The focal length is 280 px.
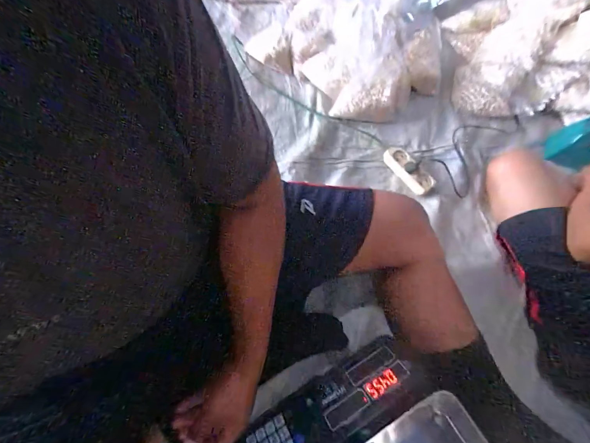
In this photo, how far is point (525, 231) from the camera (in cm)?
54.7

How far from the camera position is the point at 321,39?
0.857 meters

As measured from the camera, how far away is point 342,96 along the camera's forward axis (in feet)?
2.544

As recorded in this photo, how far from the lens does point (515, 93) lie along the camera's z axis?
802 mm

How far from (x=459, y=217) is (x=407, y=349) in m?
0.357

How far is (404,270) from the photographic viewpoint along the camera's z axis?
1.573 feet

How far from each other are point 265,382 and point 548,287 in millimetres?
545

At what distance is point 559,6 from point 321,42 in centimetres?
67.3

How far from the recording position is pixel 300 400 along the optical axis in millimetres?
457

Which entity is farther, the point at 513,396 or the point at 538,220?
the point at 538,220

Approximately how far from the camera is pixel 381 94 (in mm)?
737

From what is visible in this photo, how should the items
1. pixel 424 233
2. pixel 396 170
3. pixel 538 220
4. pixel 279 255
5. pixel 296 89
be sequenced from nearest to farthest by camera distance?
pixel 279 255
pixel 424 233
pixel 538 220
pixel 396 170
pixel 296 89

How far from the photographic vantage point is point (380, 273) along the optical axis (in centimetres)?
49.2

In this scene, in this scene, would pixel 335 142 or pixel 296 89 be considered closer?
pixel 335 142

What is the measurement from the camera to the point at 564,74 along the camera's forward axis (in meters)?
0.748

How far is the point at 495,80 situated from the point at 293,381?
3.042 feet

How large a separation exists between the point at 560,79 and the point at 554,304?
63.6cm

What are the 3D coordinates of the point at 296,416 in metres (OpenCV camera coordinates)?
(0.002, 0.312, 0.444)

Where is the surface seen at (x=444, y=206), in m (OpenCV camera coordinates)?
(0.368, -0.037, 0.685)

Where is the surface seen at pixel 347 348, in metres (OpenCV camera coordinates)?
(0.092, 0.224, 0.491)

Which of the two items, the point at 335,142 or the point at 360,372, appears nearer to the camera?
the point at 360,372

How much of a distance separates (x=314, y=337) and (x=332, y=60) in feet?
2.481

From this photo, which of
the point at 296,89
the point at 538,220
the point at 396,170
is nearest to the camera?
the point at 538,220
